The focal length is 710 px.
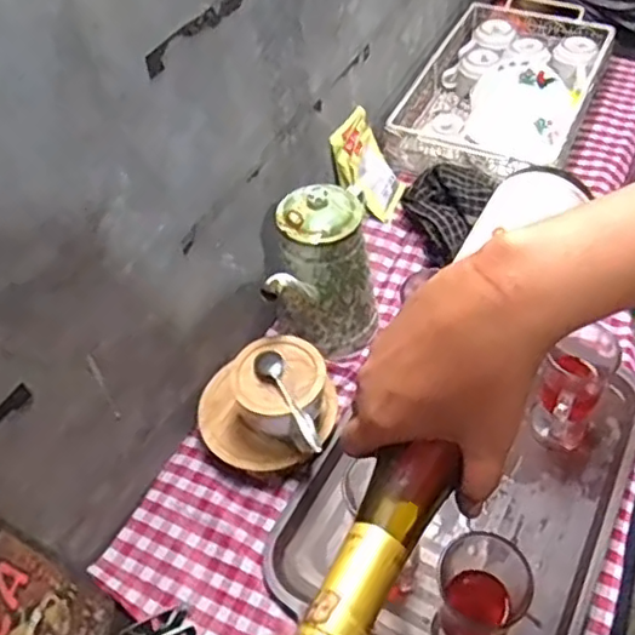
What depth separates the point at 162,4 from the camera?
567mm

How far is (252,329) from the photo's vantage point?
88.0cm

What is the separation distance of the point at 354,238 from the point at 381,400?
46.8 centimetres

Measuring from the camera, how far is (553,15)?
122.7cm

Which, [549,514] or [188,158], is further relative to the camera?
[549,514]

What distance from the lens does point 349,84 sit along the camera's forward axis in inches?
37.39

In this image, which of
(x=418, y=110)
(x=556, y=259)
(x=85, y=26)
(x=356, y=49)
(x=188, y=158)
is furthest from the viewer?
(x=418, y=110)

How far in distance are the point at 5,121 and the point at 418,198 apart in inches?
23.92

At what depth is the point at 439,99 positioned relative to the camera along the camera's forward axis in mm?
1198

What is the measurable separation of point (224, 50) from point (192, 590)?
533 mm

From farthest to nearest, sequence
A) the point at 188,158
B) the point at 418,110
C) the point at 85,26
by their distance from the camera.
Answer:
the point at 418,110 → the point at 188,158 → the point at 85,26

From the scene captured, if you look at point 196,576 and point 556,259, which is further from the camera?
point 196,576

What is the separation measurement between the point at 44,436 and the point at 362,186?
547mm

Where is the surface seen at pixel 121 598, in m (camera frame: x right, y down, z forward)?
(-0.192, 0.276, 0.735)

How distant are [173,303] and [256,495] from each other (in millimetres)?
231

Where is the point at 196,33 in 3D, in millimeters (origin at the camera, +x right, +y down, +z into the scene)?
(-107, -253, 624)

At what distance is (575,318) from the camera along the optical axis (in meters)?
0.31

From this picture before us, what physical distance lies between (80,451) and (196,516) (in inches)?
6.39

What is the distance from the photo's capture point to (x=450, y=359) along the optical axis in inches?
12.64

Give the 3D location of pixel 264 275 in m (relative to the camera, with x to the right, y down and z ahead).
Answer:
(-0.064, -0.053, 0.882)

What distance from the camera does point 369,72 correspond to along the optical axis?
99.6 cm

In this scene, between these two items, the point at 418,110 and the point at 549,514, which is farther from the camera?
the point at 418,110

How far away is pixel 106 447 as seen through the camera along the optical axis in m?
0.72
